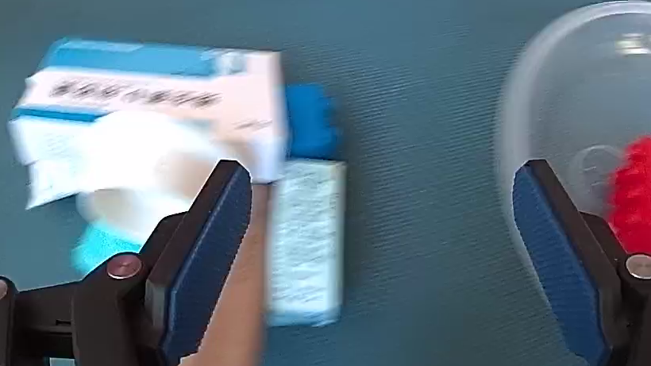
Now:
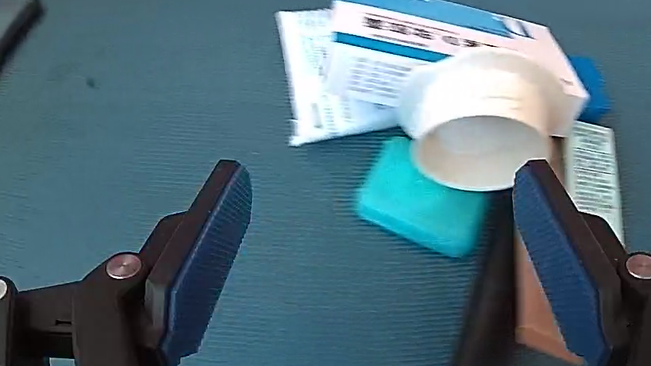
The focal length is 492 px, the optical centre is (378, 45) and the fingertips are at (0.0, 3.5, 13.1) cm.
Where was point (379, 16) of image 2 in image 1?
[74, 80]
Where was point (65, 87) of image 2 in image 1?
out of view
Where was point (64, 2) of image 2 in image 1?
out of view
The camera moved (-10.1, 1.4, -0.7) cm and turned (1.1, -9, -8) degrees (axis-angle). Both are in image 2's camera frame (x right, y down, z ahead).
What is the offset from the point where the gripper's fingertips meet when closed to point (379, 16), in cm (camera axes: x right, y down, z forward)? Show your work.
In image 1: (74, 80)
Lens distortion: too large to triangulate
Estimated depth ~ 20.6 cm
Right of the camera = (x - centre x) * depth / focal length = (379 - 378) * 20.6 / 492 = 0.0 cm
Down from the camera = (y - centre y) * depth / focal length = (16 - 45) * 20.6 / 492 = -1.2 cm
Offset = (right, down, depth) - fingertips = (0.0, -1.2, 20.6) - (0.0, 3.5, 13.1) = (0.0, -4.7, 7.5) cm
If I closed now, would that point be between the fingertips? no
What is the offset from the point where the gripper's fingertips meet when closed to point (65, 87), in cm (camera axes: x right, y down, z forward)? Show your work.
In image 1: out of view, so can't triangulate
Estimated depth ~ 21.6 cm
Right of the camera ~ -16.2 cm
Down from the camera ~ 2.2 cm
Offset = (right, down, depth) - fingertips = (-16.2, 2.2, 21.6) - (0.0, 3.5, 13.1) = (-16.2, -1.3, 8.5) cm
If I closed now, would that point be between the fingertips? no
